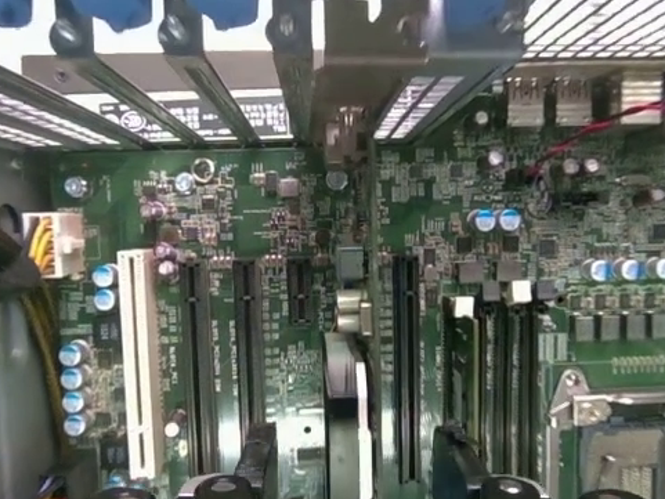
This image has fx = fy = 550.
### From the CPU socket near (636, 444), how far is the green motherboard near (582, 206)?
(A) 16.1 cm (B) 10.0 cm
B

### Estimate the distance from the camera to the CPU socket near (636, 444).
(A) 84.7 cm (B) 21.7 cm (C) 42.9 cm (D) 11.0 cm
B

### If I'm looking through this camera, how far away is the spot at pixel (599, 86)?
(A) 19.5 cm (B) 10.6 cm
A

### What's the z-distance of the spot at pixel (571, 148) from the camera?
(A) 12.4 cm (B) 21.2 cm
B

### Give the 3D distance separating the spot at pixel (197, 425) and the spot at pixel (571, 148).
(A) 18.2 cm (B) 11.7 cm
A

